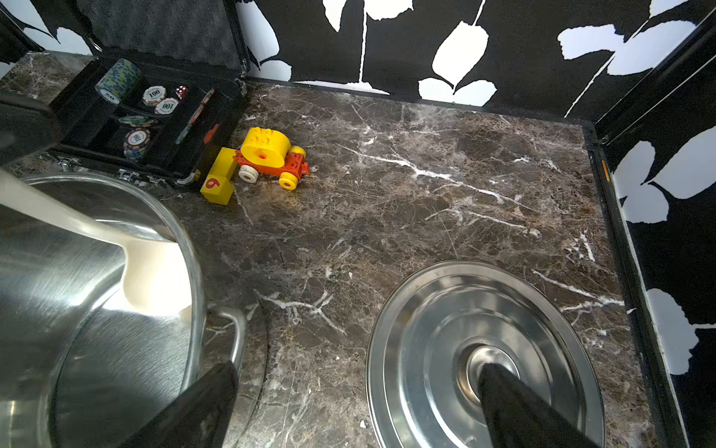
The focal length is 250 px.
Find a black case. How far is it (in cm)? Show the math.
Pixel: (172, 36)
Opposite edges: (68, 85), (246, 95)
Span in pixels = √((246 - 68)² + (95 - 85)²) = 178 px
Real span ≈ 30.7 cm
Distance from the camera = focal length · real span / span in pixels = 250 · 30.7 / 178 = 43.1 cm
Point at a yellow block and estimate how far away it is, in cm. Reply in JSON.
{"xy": [217, 189], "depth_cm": 35.9}
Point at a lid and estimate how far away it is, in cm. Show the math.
Pixel: (463, 316)
Opposite edges: (368, 356), (585, 352)
Span in pixels = √((585 - 368)² + (356 - 352)²) = 217 px
Real span ≈ 26.4 cm
Distance from the camera = focal length · real span / span in pixels = 250 · 26.4 / 217 = 30.4 cm
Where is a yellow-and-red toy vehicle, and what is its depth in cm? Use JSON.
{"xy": [267, 154], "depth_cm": 35.2}
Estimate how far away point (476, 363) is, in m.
0.278
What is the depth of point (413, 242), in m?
0.360
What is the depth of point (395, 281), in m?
0.339
